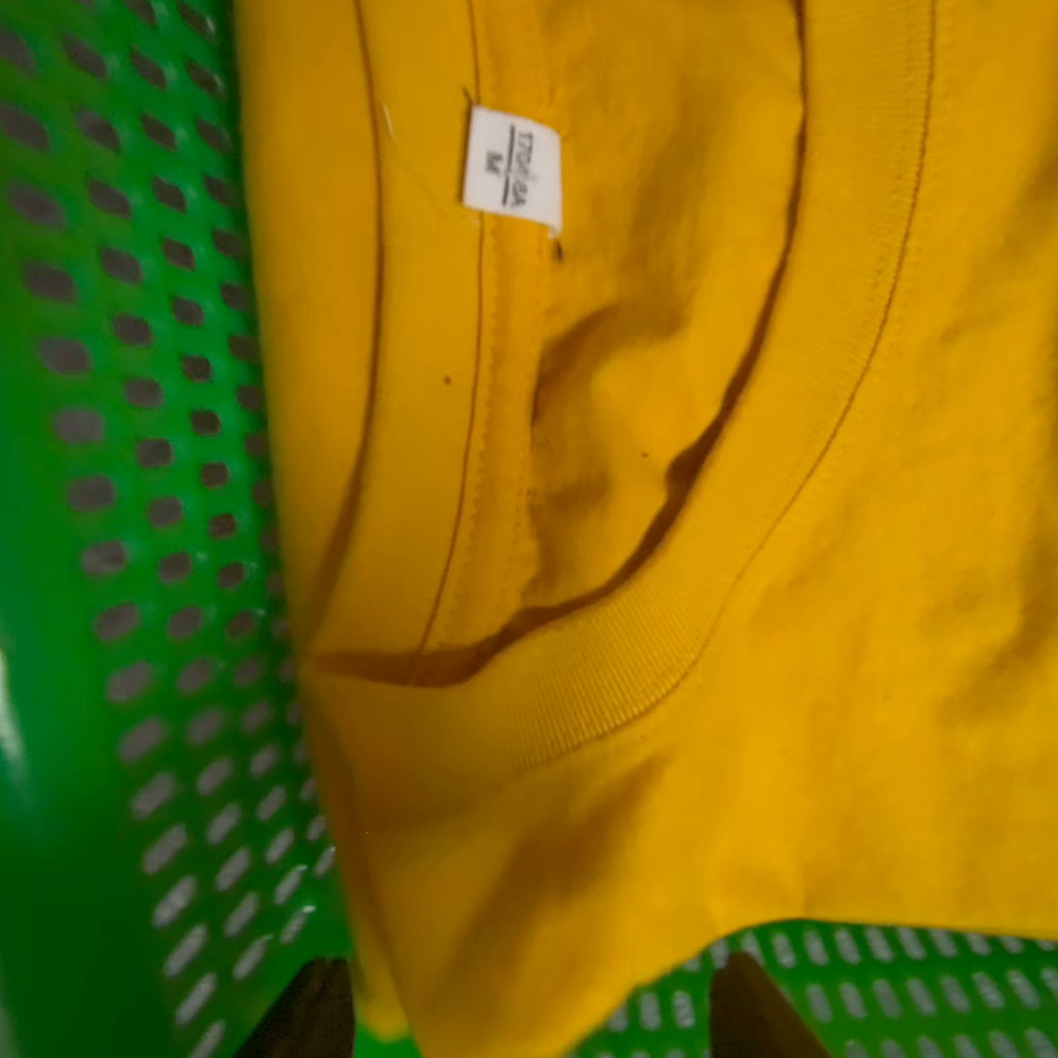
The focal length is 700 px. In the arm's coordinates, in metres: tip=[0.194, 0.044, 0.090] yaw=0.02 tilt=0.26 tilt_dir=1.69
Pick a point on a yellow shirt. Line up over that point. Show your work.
Yellow shirt: at (836, 514)
Going straight down, the gripper lands at: (533, 895)
Gap right in the image ≈ 0.052 m
Gap up in the image ≈ 0.056 m
Image right, in the arm's axes = (cos(yaw), sin(yaw)) = (cos(0.02), sin(0.02)) = (1.000, 0.020)
Image up, in the arm's axes = (-sin(yaw), cos(yaw)) = (-0.020, 1.000)
Move = gap right * image right + gap up * image up = 0.052 * (1.000, 0.020) + 0.056 * (-0.020, 1.000) = (0.051, 0.057) m
Target = tip + move = (0.194, 0.044) + (0.051, 0.057) = (0.245, 0.101) m
Distance to move = sqrt(0.051^2 + 0.057^2) = 0.076 m
Already lined up (within 0.02 m)? 0.076 >= 0.02, so no
